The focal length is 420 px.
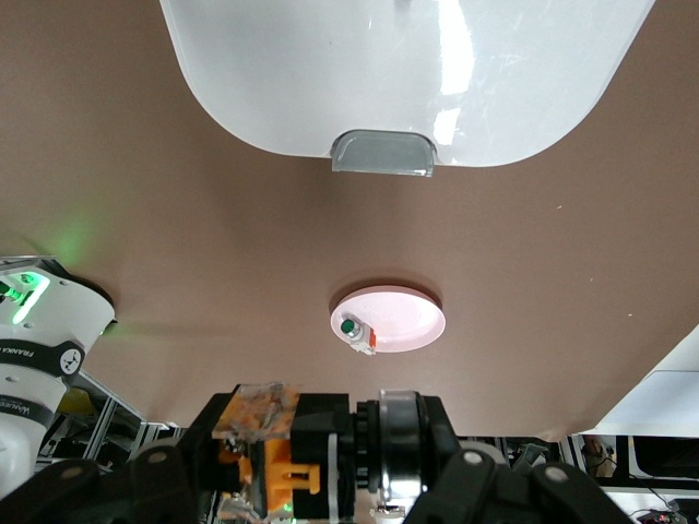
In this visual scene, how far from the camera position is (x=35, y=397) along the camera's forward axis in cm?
58.4

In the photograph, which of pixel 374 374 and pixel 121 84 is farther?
pixel 374 374

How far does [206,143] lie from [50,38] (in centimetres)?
15.1

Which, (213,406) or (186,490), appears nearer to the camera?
(186,490)

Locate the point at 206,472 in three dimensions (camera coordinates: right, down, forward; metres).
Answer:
(-0.044, 0.062, 0.127)

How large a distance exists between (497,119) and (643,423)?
111.3 cm

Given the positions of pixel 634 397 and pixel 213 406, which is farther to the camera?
pixel 634 397

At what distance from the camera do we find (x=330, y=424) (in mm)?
122

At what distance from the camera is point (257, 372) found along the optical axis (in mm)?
892

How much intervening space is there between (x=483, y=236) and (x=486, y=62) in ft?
1.12

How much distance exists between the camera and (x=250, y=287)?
2.127ft

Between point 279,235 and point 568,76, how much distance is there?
397 mm

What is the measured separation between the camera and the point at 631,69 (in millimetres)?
362

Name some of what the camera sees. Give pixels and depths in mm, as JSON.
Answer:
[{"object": "pink plate", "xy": [388, 320], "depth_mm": 691}, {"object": "switch", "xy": [359, 334], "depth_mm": 696}]

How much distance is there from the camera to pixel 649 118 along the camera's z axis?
397mm

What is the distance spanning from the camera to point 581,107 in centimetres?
23.2

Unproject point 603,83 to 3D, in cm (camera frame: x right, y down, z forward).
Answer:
(13.2, -9.7, 22.1)

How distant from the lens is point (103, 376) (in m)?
0.95
